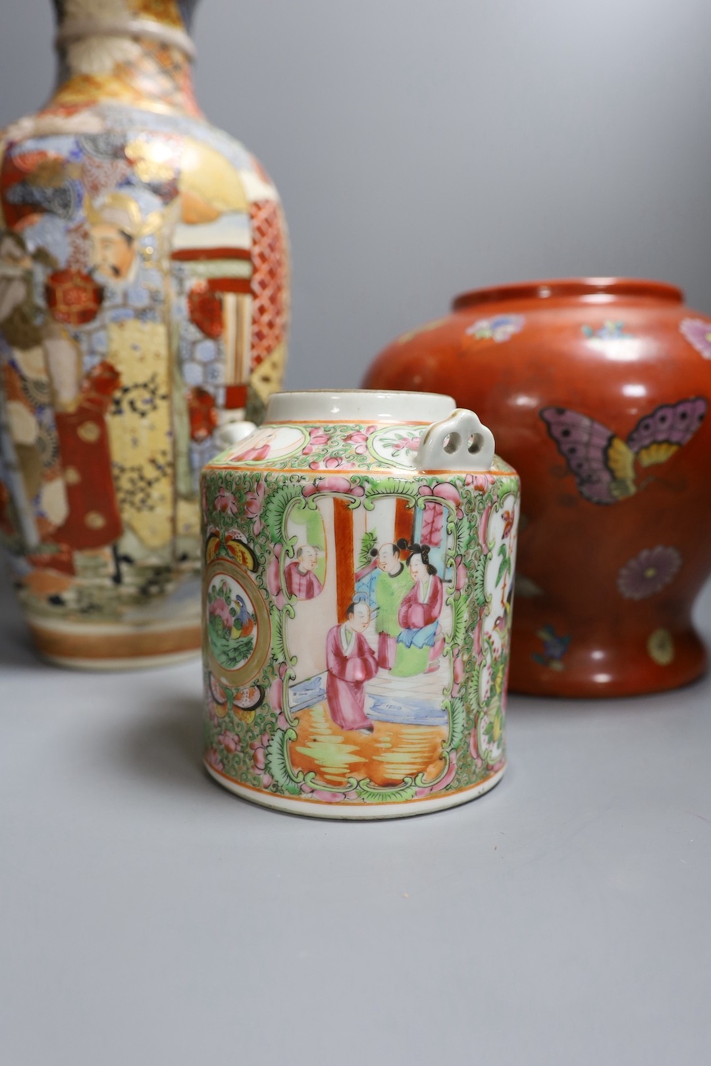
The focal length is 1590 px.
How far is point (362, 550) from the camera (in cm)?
51.9
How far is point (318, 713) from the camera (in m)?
0.528
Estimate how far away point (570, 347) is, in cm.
63.1
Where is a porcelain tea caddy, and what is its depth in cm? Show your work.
Pixel: (358, 605)
Edge pixels: (345, 816), (368, 390)
Size in the image = sqrt((368 - 345)^2 + (816 - 390)^2) = 427 px
Physical size: about 14.3 cm
Distance from the camera = focal length * physical size / size in the image = 1590 * 14.3 / 427 = 53.2 cm
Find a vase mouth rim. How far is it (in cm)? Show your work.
Pixel: (571, 290)
Edge pixels: (452, 301), (678, 288)
Size in the image = sqrt((678 - 452)^2 + (301 - 288)^2) = 226 px
Physical size: about 9.5 cm
Distance from the camera = focal length * physical size / size in the image = 1590 * 9.5 / 226 = 66.8 cm
